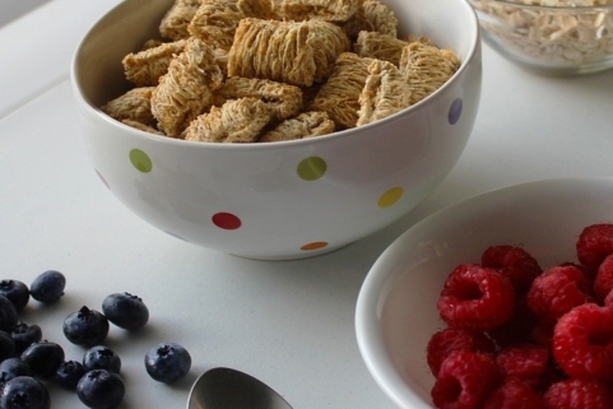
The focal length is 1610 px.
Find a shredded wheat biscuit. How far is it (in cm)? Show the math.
Location: (186, 87)
Endpoints: (163, 131), (207, 45)
Span in pixels = sqrt((207 - 163)^2 + (131 - 45)^2) = 97 px
Actual span ≈ 2.7 cm
Depth = focal length * actual span / span in pixels = 1610 * 2.7 / 97 = 44.8 cm
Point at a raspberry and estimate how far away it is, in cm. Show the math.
Location: (475, 298)
Endpoints: (440, 298), (514, 298)
Span in pixels = 514 - 440 = 74 px
Actual span ≈ 1.9 cm
Depth = focal length * actual span / span in pixels = 1610 * 1.9 / 74 = 41.3 cm
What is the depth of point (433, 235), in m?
0.44
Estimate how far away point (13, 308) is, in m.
0.46
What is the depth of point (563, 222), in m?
0.45
